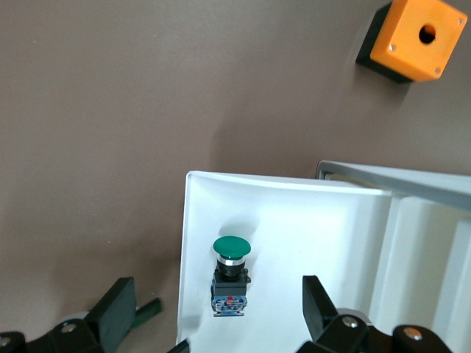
Input: Forward gap along the tool axis between gripper tips and the green-capped button near [231, 248]?
Output: 4.8 inches.
